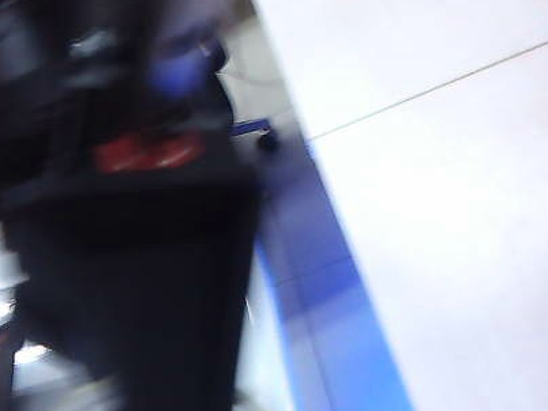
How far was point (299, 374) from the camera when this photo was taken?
4.291 feet

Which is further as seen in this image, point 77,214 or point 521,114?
point 521,114

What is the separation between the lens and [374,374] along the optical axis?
1260 millimetres

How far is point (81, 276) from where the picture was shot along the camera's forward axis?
13.0 cm

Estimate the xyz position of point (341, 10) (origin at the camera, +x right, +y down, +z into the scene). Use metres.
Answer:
(0.075, -0.219, 0.699)

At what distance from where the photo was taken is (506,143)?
49.7 centimetres

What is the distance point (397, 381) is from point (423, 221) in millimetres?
131

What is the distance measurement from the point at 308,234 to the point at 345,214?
104.4 cm

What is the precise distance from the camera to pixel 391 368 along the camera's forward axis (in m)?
0.407

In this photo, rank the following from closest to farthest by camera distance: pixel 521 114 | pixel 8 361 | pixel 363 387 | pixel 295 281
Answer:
pixel 8 361 < pixel 521 114 < pixel 363 387 < pixel 295 281

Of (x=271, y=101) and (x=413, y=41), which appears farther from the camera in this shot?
(x=271, y=101)

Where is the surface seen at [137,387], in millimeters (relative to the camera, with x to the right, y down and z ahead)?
(-29, 38, 130)

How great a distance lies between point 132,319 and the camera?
13.5 cm

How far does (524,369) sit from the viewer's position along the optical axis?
37.9 centimetres

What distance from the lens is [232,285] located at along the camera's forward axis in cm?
13.9

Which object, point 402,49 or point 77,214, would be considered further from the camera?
point 402,49

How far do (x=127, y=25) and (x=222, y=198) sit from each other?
47 millimetres

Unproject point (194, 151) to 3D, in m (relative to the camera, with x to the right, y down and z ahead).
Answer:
(-0.018, -0.012, 0.138)

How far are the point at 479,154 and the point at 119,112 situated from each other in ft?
1.371

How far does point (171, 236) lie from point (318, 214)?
4.717 feet

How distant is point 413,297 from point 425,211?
3.05 inches

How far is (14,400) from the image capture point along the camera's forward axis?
1.444 ft

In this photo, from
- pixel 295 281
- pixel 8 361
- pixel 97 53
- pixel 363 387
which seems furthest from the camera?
pixel 295 281
